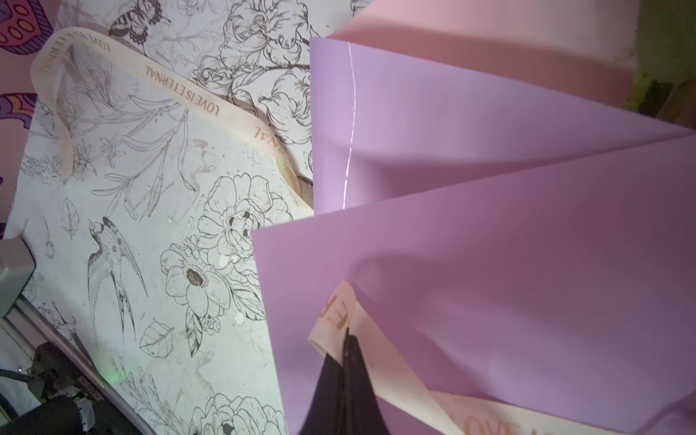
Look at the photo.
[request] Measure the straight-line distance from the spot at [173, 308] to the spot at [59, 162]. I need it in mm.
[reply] The estimated distance from the spot at [59, 162] to the spot at [173, 308] is 247 mm.
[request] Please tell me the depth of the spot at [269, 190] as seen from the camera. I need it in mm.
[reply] The estimated depth of the spot at [269, 190] from the camera is 236 mm.
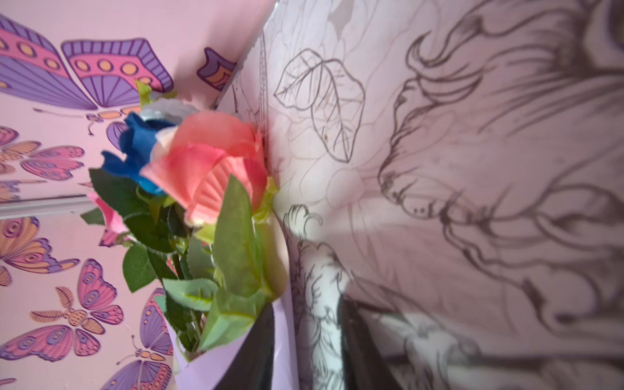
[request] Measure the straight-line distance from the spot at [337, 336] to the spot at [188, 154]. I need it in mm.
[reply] The estimated distance from the spot at [188, 154] to the spot at [337, 336] is 106 mm.
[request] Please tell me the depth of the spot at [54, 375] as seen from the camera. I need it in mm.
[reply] The estimated depth of the spot at [54, 375] from the camera is 498 mm.
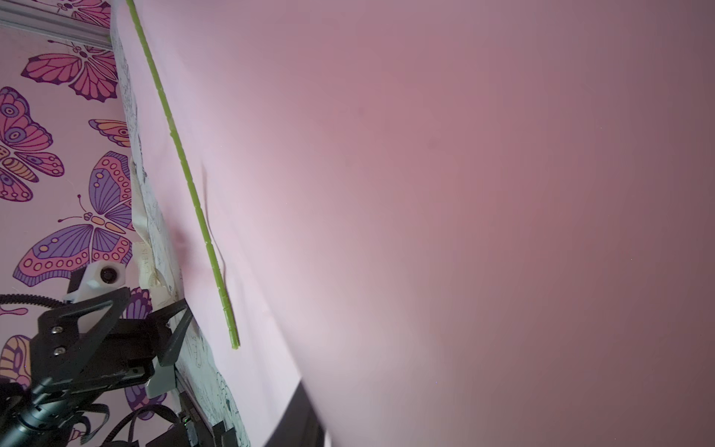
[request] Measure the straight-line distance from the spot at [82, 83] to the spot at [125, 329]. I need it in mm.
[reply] The estimated distance from the spot at [125, 329] to the spot at [82, 83] is 611 mm.
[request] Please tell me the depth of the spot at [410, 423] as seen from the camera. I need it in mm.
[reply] The estimated depth of the spot at [410, 423] from the camera is 61 mm.
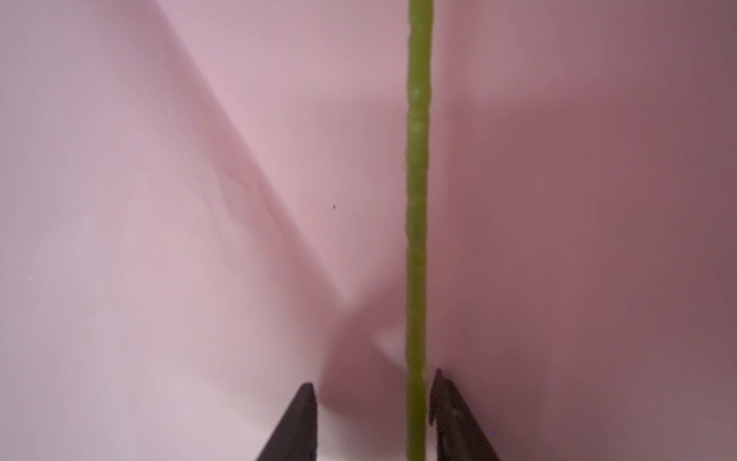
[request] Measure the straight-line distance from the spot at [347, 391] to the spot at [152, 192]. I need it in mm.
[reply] The estimated distance from the spot at [152, 192] to the spot at [347, 391] is 89 mm.
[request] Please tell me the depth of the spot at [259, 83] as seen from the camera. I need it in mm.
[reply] The estimated depth of the spot at [259, 83] from the camera is 105 mm.
